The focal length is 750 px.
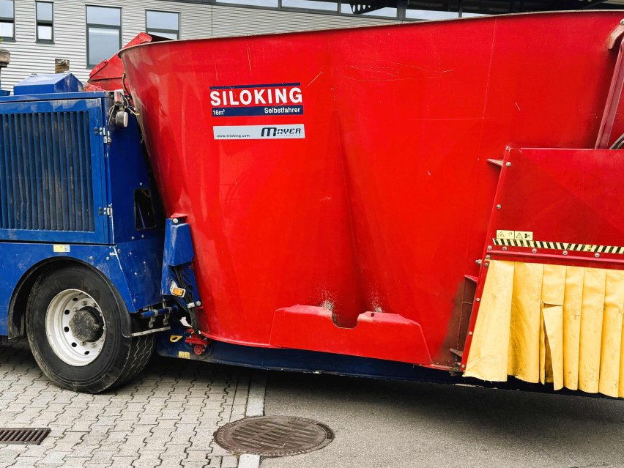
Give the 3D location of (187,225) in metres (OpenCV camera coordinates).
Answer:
(-0.91, -0.06, 5.53)

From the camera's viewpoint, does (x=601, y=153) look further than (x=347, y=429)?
No

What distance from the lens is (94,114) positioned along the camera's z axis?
5.56 m

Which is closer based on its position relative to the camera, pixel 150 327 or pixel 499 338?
pixel 499 338

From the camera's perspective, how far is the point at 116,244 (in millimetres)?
5559

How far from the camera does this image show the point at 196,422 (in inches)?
205

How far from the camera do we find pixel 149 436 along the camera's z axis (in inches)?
195

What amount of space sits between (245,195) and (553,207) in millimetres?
2080

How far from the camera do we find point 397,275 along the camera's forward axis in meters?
4.85

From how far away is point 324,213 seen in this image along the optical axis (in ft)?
16.5

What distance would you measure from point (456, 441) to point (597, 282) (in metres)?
1.42

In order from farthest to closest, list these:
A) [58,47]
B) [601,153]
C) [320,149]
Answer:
[58,47] → [320,149] → [601,153]

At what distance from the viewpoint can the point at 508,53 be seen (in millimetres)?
4281

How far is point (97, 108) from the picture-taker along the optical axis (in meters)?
5.56

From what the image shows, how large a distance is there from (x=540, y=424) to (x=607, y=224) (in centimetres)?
169

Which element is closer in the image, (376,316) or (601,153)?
(601,153)

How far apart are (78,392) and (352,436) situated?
2334 mm

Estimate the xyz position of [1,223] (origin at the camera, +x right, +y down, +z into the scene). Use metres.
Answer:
(-2.47, -0.09, 6.02)

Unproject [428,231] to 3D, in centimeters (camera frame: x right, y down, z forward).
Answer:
(73, -1, 468)

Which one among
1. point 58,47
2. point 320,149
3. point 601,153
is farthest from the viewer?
point 58,47

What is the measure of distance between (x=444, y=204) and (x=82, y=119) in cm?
280

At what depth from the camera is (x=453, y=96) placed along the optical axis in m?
4.46

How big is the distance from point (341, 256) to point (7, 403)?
279 cm
